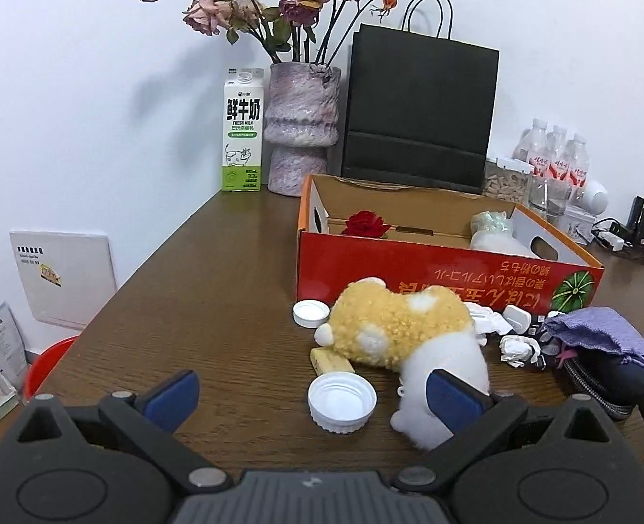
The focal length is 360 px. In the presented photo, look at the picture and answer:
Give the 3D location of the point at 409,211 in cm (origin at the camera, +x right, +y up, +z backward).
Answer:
(12.8, 7.5, -51.2)

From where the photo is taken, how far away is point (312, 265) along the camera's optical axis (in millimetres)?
297

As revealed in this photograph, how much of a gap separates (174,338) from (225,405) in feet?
0.274

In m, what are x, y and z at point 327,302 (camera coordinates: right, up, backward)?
(0.005, -0.035, -0.314)

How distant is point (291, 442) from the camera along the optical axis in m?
0.189

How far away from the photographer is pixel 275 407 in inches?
8.38

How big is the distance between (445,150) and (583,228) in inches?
13.83

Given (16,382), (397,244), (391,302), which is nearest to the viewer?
(391,302)

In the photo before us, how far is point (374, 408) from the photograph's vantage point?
0.715 feet

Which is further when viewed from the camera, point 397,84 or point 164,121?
point 164,121

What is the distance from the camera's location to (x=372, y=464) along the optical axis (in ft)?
0.583

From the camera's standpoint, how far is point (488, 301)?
0.314m

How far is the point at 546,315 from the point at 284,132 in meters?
0.479

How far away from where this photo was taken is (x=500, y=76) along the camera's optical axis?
0.615 metres

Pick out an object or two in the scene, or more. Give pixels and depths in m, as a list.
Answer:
- fluffy yellow-and-white plush sheep (405, 338): 0.223 m

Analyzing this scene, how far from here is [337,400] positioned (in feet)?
0.663

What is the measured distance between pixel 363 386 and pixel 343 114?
0.564 meters

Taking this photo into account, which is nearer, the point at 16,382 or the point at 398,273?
the point at 398,273
